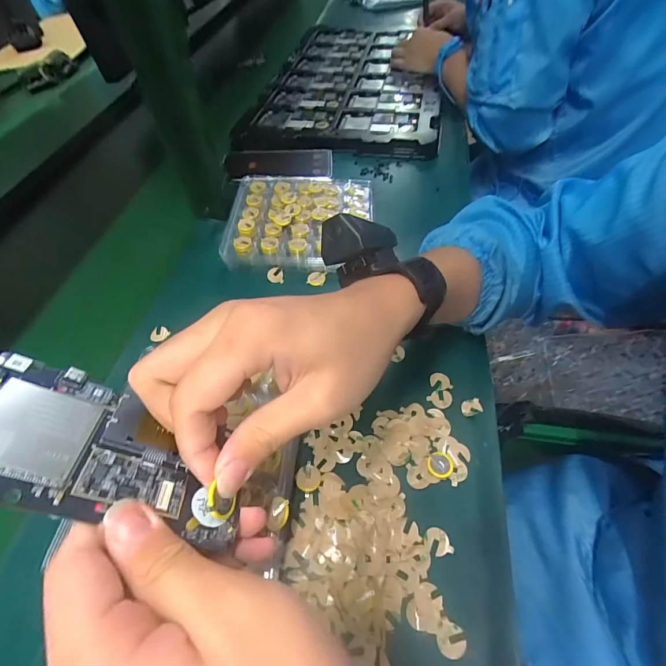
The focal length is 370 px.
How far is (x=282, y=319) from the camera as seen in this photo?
6.81 inches

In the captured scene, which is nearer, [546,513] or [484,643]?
[484,643]

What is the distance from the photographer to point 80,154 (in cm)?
64.4

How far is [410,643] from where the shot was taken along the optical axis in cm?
23.4

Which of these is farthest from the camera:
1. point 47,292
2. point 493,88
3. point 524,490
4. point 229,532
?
point 47,292

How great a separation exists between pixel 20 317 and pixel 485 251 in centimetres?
102.5

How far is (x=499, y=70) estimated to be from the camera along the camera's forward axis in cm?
51.1

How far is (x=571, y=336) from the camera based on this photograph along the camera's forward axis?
0.535 m

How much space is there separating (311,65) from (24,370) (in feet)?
2.783

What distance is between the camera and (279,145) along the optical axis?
0.570 meters

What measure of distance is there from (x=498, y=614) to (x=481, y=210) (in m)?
0.322

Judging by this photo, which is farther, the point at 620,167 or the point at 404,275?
the point at 620,167

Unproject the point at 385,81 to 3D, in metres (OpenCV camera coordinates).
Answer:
(0.100, -0.481, 0.713)

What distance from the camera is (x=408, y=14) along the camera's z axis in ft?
3.964

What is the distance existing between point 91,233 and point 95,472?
0.792 metres

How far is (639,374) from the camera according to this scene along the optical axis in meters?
0.491

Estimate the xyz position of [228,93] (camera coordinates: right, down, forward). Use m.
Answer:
(-0.240, -0.547, 0.852)

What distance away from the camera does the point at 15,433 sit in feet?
0.502

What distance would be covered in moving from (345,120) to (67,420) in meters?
0.612

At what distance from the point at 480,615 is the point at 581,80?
63.8cm

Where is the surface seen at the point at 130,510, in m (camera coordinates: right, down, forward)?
(-0.082, 0.072, 0.152)

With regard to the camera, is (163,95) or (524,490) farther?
(524,490)

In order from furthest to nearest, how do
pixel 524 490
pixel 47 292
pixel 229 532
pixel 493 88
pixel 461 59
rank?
pixel 47 292, pixel 461 59, pixel 493 88, pixel 524 490, pixel 229 532
